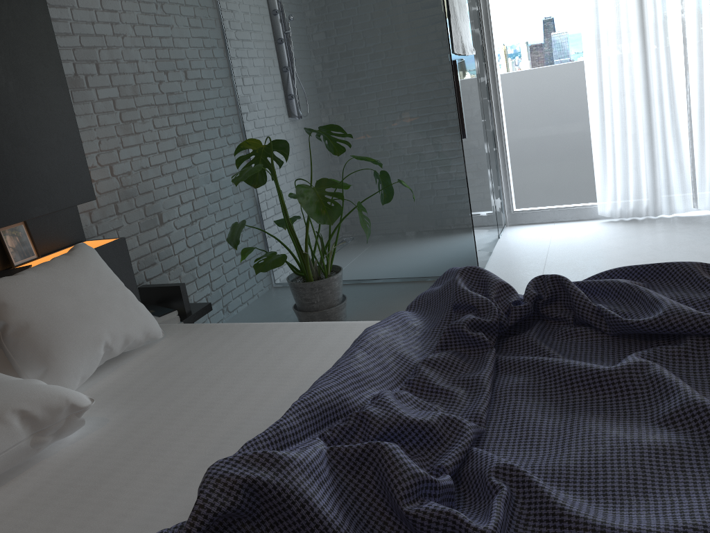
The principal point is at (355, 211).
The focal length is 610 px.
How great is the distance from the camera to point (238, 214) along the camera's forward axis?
12.6 feet

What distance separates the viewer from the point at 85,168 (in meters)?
2.49

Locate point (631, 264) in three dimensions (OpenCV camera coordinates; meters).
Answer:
(1.55, 0.29, 3.44)

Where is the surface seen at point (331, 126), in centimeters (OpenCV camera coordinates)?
(-12, -44, 318)

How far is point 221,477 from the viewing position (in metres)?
0.88

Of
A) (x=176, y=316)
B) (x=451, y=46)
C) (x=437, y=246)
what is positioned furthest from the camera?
(x=437, y=246)

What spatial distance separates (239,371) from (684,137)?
3.53 meters

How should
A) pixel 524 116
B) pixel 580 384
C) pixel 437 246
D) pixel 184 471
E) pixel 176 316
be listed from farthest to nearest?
pixel 524 116, pixel 437 246, pixel 176 316, pixel 184 471, pixel 580 384

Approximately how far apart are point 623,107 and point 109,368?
3.58m

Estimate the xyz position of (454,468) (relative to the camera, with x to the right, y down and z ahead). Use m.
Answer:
(0.17, 0.45, 1.07)

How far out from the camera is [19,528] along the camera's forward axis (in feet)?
4.13

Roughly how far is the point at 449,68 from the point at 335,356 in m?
2.08

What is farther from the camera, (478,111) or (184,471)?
(478,111)

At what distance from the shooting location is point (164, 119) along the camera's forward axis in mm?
3256

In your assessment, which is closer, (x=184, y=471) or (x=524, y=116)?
(x=184, y=471)

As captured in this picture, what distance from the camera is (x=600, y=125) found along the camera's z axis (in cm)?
422

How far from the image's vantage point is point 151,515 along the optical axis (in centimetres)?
123

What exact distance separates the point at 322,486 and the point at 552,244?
3.38m

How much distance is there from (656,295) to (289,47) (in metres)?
2.82

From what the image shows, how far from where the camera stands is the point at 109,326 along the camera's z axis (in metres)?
1.98

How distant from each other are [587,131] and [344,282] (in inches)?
81.5

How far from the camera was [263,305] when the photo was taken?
3.80 m

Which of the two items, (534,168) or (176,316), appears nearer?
(176,316)
